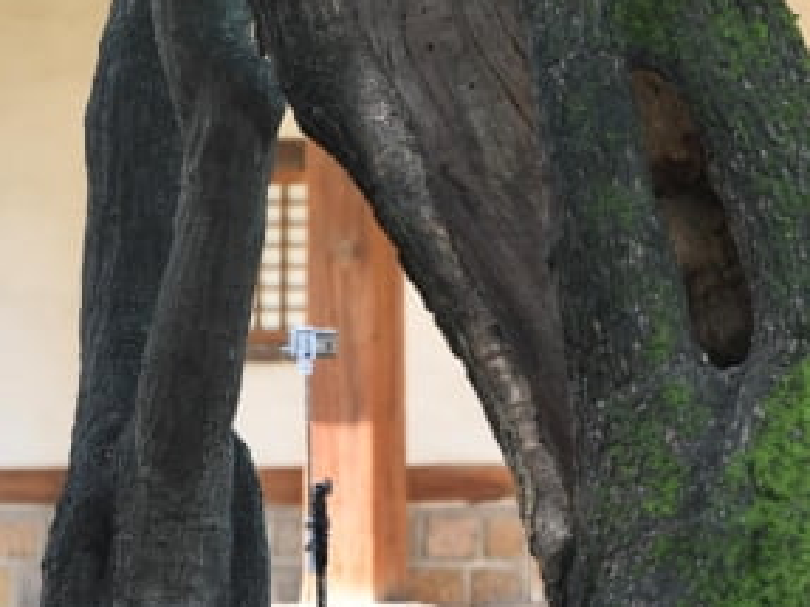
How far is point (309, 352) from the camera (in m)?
16.279
